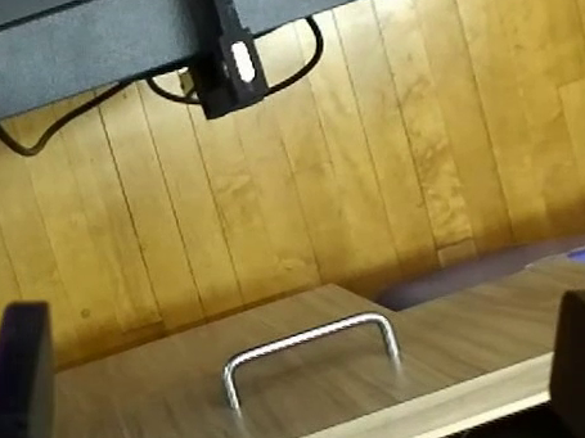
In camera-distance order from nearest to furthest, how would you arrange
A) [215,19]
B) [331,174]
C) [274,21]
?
[215,19] < [274,21] < [331,174]

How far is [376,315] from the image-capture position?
600 mm

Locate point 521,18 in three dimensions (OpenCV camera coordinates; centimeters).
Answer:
(31.2, -28.0, 139.0)

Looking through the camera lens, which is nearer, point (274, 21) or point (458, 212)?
point (274, 21)

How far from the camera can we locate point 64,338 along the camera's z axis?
1.239 metres

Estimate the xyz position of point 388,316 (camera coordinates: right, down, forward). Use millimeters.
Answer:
(63, 66, 654)

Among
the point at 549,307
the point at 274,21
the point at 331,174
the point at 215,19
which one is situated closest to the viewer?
the point at 215,19

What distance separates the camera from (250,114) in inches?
50.84

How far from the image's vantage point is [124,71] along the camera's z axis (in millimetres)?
473

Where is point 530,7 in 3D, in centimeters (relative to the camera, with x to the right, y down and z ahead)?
(32.4, -29.6, 139.2)

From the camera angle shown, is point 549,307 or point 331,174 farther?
point 331,174

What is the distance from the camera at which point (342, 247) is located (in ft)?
4.410

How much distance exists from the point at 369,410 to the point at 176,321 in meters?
0.800

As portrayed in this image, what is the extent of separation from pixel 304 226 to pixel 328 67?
22.1 centimetres

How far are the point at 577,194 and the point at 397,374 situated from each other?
964 mm

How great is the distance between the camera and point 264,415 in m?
0.542

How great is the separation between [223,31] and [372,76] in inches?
35.73

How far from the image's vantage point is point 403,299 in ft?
4.201

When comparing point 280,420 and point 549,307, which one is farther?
point 549,307

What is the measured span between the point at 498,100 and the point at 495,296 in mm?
790

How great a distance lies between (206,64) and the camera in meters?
0.523

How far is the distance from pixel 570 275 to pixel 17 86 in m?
0.384

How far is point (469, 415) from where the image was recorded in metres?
0.517
